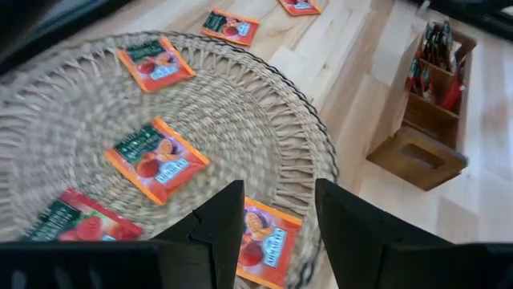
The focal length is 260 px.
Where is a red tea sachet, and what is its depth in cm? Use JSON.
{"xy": [227, 26], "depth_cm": 38.6}
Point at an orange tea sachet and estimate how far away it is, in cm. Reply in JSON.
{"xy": [155, 159], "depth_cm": 24.5}
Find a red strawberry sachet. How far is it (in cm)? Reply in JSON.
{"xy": [75, 220], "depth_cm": 20.8}
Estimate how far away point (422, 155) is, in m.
0.267
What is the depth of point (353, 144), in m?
0.316
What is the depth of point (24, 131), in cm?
24.4
